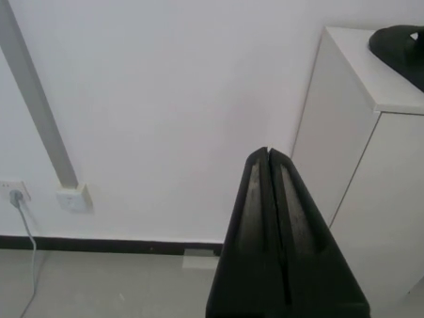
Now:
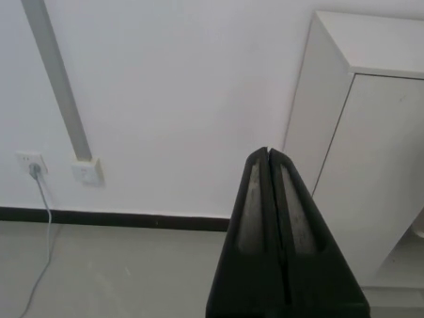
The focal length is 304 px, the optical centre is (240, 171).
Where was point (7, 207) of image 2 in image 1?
out of view
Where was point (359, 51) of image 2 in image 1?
[385, 80]
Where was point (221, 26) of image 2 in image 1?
[219, 43]
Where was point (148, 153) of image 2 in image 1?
[139, 179]
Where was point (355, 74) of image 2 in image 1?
[382, 113]
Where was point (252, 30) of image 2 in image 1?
[254, 47]
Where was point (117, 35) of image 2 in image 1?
[101, 53]
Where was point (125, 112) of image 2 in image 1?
[113, 136]
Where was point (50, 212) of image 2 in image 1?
[33, 239]
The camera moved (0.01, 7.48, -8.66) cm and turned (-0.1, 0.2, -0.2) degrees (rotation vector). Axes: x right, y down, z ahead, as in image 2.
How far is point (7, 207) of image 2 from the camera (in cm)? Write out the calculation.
Match in image 1: out of view, so can't triangulate
Depth by eye ≈ 103.6 cm
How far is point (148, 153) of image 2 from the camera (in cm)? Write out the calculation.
Match in image 1: (139, 179)
Lens distortion: small
With the camera's turn undone = (139, 179) rotated by (0.1, -0.2, 0.2) degrees = (138, 178)
Shift in y = 178 − 153 = 25 px
Pixels from centre = 178 − 171 = 7 px
Depth = (focal length × move down − pixels from centre × move ahead) ÷ shift = (304 × 7.48 − 7 × (-8.66)) ÷ 25 = (2273.92 − (-60.62)) ÷ 25 = 2334.54 ÷ 25 = 93.4 cm
